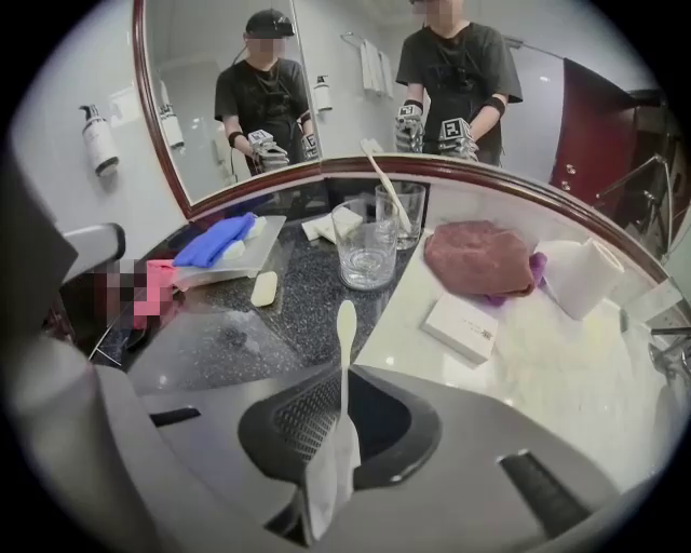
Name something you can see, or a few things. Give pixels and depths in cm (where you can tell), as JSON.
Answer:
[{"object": "brown cloth", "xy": [481, 258], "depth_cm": 17.9}, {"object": "empty cup", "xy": [367, 254], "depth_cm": 18.3}, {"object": "small box", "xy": [459, 327], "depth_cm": 14.0}, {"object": "corner mirror", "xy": [325, 88]}, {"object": "toothbrush", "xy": [343, 351]}, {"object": "blue cloth", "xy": [217, 241], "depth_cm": 23.4}]

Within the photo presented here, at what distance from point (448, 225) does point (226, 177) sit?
1.755 m

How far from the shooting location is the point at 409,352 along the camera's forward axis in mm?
148

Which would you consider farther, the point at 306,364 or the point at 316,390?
the point at 306,364

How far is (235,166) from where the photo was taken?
114.2 cm

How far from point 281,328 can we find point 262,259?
120 mm

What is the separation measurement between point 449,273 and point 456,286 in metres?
0.021

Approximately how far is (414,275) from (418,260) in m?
0.036

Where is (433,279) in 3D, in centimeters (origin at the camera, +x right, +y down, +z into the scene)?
(12.0, -0.2, 20.9)

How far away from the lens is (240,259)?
236 mm

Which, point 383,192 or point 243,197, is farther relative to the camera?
point 243,197

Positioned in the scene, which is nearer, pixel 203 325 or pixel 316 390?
pixel 316 390

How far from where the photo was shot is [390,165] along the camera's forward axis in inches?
9.80

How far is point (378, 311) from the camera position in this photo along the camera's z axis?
0.187m

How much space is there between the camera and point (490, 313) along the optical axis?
0.158 meters

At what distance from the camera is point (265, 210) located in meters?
0.365

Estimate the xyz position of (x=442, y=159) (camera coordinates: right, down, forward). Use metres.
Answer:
(0.152, -0.193, 0.201)

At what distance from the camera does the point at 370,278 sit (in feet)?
0.673
